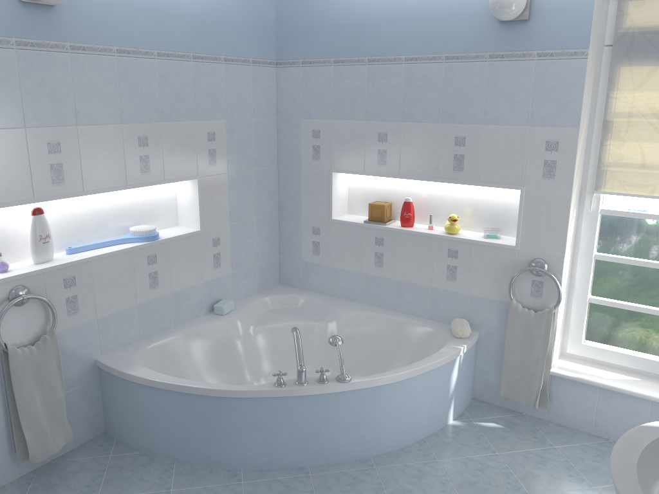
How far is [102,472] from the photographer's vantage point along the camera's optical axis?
283 centimetres

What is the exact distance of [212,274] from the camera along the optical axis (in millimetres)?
3675

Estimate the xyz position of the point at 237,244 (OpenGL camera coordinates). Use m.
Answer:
(-0.62, 0.02, -3.83)

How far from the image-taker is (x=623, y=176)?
298 cm

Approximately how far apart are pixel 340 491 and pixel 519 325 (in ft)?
4.42

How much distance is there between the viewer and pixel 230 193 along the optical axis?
3.70 meters

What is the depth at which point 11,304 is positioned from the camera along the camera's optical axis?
8.46 feet

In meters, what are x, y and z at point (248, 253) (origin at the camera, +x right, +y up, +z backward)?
(-0.56, -0.05, -3.93)

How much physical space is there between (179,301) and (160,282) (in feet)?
0.68

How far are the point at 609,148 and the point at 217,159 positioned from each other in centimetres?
224

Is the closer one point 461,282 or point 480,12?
point 480,12

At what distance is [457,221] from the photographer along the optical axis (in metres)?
3.44

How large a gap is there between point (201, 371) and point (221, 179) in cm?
120

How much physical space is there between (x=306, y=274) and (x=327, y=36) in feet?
5.33

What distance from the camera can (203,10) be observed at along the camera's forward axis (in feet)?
10.8

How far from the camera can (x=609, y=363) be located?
3.25m

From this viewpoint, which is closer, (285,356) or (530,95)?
(530,95)

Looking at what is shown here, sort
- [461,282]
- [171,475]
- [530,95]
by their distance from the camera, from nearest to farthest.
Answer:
[171,475] < [530,95] < [461,282]

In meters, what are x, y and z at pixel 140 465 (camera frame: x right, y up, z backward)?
(-0.96, -1.11, -2.89)

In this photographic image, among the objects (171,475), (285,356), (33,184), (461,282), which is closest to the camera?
(33,184)

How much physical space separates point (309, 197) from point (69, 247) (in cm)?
160

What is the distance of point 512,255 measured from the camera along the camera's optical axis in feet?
10.6

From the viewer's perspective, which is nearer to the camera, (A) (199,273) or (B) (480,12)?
(B) (480,12)
